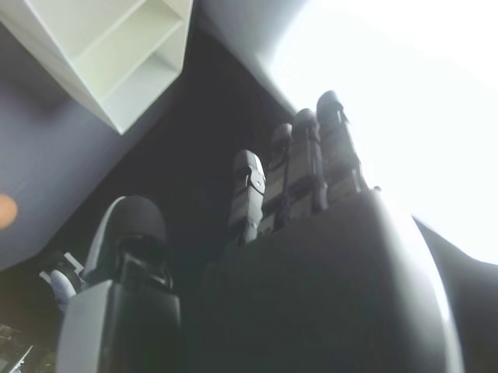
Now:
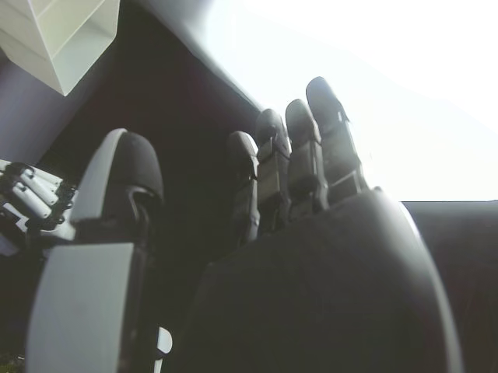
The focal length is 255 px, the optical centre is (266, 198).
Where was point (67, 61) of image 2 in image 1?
[128, 98]
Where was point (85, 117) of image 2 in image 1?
[151, 141]
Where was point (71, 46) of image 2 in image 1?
[134, 81]
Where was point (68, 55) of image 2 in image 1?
[130, 91]
